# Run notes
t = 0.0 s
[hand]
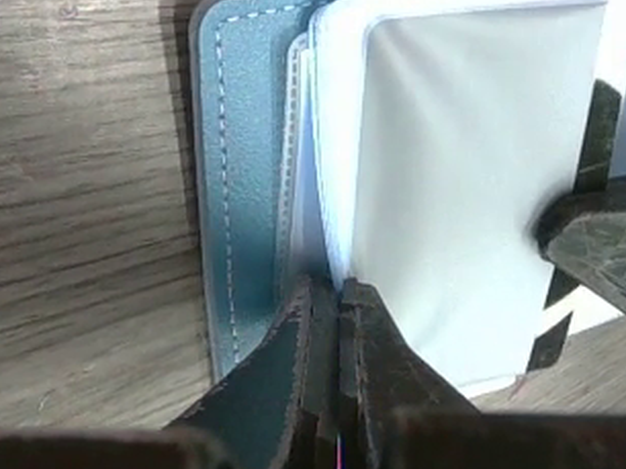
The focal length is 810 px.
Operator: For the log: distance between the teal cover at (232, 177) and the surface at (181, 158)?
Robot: 0.009m or so.
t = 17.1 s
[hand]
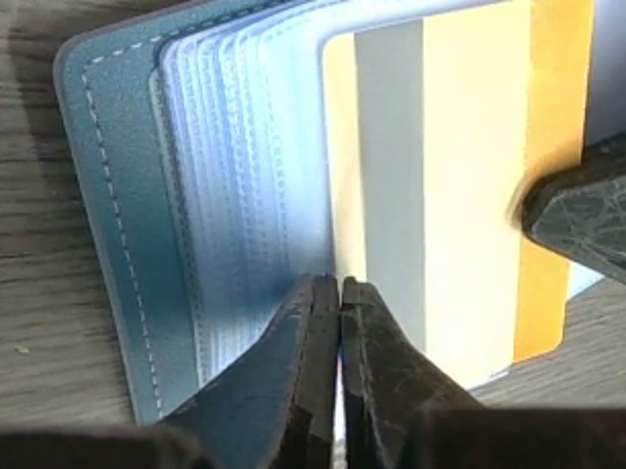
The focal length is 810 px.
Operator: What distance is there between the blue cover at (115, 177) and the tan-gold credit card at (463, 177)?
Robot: My estimate is 0.068m.
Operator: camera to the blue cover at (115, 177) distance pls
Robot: That's 0.119m.
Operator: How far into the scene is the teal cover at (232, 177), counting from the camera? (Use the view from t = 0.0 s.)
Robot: The depth is 0.129m.
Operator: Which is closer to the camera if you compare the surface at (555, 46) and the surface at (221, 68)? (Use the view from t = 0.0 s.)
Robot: the surface at (221, 68)
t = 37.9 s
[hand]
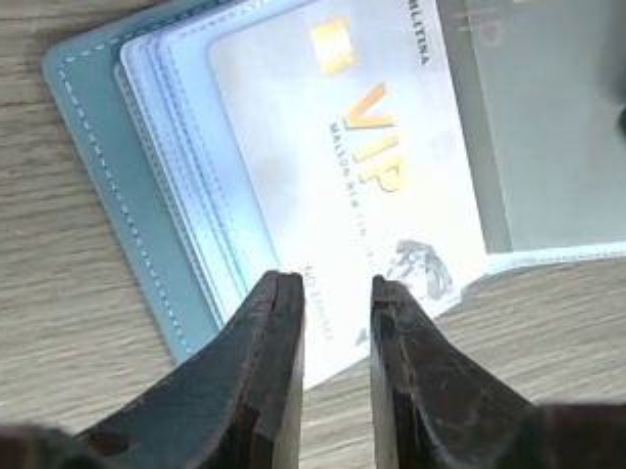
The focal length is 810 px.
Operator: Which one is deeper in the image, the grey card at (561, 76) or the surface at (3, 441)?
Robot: The grey card at (561, 76).
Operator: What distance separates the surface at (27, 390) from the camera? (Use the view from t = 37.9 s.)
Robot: It's 0.188m away.
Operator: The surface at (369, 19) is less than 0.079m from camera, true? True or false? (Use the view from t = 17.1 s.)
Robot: False.
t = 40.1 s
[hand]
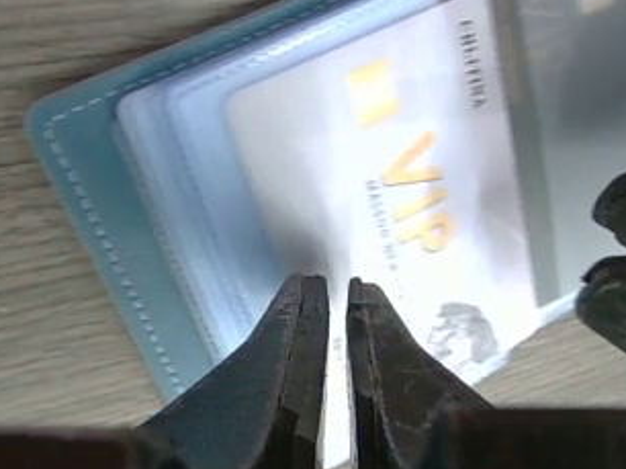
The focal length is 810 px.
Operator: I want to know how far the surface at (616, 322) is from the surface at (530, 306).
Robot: About 0.046m, straight-line.
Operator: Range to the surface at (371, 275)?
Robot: Somewhere near 0.162m.
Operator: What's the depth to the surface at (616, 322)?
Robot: The surface at (616, 322) sits about 0.140m away.
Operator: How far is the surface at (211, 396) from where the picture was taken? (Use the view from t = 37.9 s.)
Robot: That's 0.090m.
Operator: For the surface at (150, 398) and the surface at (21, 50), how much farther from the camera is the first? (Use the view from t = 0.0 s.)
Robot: 0.039m more distance.
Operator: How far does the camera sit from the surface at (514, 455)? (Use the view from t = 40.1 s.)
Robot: Maybe 0.033m.
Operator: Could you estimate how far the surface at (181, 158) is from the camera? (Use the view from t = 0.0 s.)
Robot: Depth: 0.126m.
